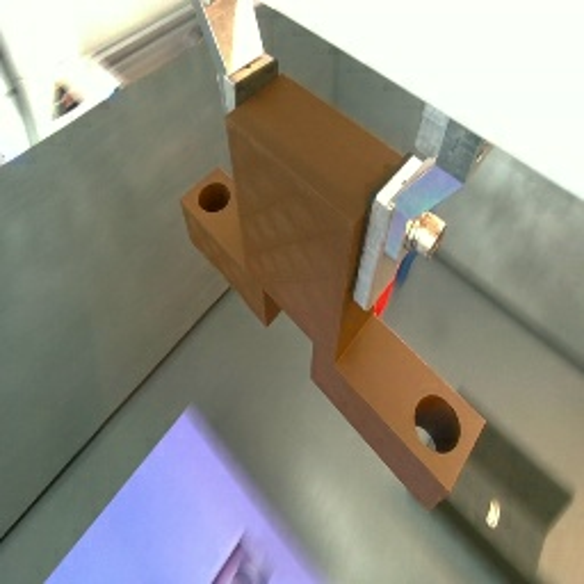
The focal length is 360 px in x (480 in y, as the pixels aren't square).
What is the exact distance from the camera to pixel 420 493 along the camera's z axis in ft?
0.56

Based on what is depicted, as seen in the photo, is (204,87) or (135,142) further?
(204,87)

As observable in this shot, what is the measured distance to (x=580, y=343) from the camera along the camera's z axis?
1.387ft

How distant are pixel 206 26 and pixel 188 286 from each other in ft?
1.03

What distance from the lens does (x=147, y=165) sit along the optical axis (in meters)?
0.39

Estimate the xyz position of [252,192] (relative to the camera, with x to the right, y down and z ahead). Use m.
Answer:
(-0.014, -0.032, 0.152)

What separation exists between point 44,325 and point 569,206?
0.58 m

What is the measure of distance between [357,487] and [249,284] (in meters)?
0.24

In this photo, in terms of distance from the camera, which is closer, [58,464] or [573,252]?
[58,464]

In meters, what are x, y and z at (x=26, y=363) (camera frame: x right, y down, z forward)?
(-0.243, 0.049, 0.332)

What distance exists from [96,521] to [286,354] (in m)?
0.22

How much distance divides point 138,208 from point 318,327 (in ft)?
0.96

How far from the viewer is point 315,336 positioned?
0.571 ft

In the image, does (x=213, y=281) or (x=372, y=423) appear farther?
(x=213, y=281)

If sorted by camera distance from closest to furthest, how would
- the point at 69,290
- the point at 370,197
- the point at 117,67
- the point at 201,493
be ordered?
the point at 370,197 < the point at 201,493 < the point at 69,290 < the point at 117,67

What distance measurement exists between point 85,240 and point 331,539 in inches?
12.96

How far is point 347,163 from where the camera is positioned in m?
0.13

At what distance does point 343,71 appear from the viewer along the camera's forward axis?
0.54 meters

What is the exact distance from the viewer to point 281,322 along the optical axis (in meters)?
0.45

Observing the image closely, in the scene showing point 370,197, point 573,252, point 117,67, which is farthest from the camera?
point 117,67

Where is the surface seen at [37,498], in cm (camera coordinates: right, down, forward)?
(-24.4, 15.1, 34.8)

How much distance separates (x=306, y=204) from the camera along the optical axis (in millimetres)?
126

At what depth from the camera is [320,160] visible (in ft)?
0.42
